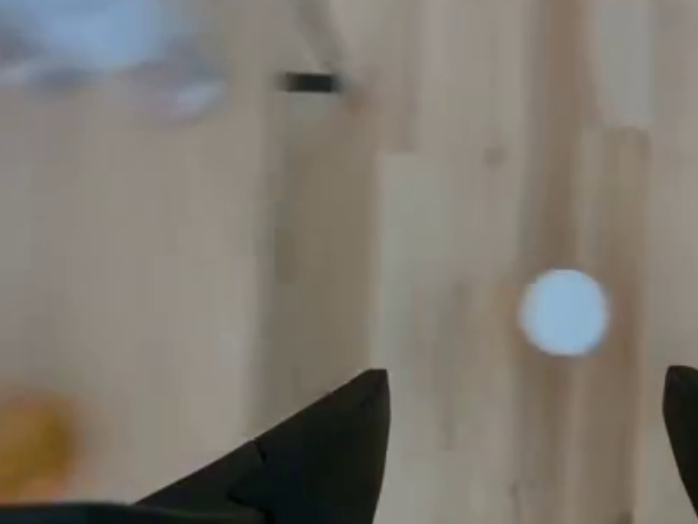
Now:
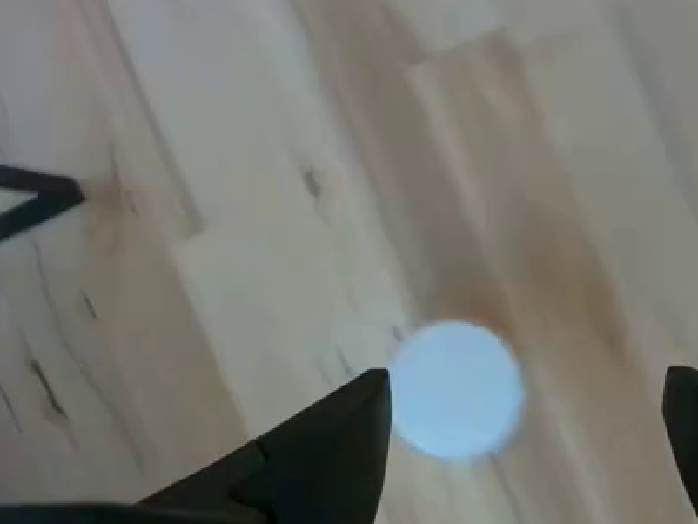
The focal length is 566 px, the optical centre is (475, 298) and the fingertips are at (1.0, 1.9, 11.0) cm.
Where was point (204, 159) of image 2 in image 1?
[432, 106]
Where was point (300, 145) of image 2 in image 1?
[499, 126]
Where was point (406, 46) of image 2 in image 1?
[590, 109]
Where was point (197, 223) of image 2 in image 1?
[406, 144]
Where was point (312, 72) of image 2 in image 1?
[528, 92]
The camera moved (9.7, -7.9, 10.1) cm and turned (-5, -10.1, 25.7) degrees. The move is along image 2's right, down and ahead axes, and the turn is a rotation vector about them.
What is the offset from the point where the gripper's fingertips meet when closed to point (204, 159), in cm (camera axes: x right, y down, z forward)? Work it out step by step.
Same point in image 1: (432, 106)
Lens distortion: small
With the camera's turn undone = (432, 106) rotated by (5, 10.1, -25.7) degrees = (437, 70)
Shift in x = 437 − 204 = 233 px
Pixels from centre = 437 − 475 = -38 px
Depth = (focal length × move right − pixels from centre × move ahead) ÷ shift = (566 × 9.7 − (-38) × 10.1) ÷ 233 = (5490.2 − (-383.8)) ÷ 233 = 5874 ÷ 233 = 25.2 cm
Right of the camera = (x − centre x) × depth ÷ focal length = (204 − 475) × 25.2 ÷ 566 = -12.1 cm
Down from the camera = (y − centre y) × depth ÷ focal length = (159 − 298) × 25.2 ÷ 566 = -6.2 cm
From the fingertips = (right, down, depth) − fingertips = (-12.1, -6.2, 25.2) − (1.0, 1.9, 11.0) = (-13.1, -8.1, 14.2) cm
Is that point where the fingertips would close? no
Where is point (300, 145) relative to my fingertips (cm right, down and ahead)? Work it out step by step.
Same point in image 1: (499, 126)
Lens distortion: small
With the camera's turn undone = (499, 126) rotated by (5, 10.1, -25.7) degrees = (507, 54)
Shift in x = 507 − 300 = 207 px
Pixels from centre = 507 − 475 = 32 px
Depth = (focal length × move right − pixels from centre × move ahead) ÷ shift = (566 × 9.7 − 32 × 10.1) ÷ 207 = (5490.2 − 323.2) ÷ 207 = 5167 ÷ 207 = 25.0 cm
Right of the camera = (x − centre x) × depth ÷ focal length = (300 − 475) × 25.0 ÷ 566 = -7.7 cm
Down from the camera = (y − centre y) × depth ÷ focal length = (145 − 298) × 25.0 ÷ 566 = -6.8 cm
From the fingertips = (right, down, depth) − fingertips = (-7.7, -6.8, 25.0) − (1.0, 1.9, 11.0) = (-8.7, -8.7, 14.0) cm
Is that point where the fingertips would close? no
